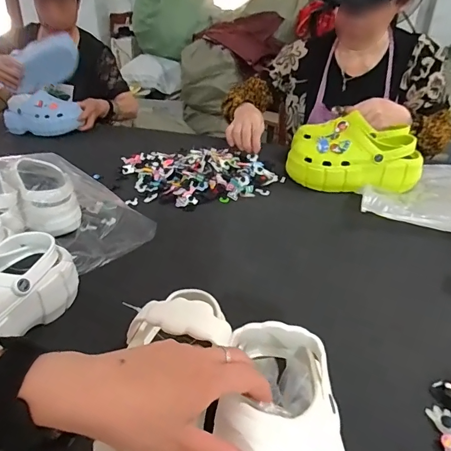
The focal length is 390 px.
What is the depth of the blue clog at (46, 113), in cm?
120.6
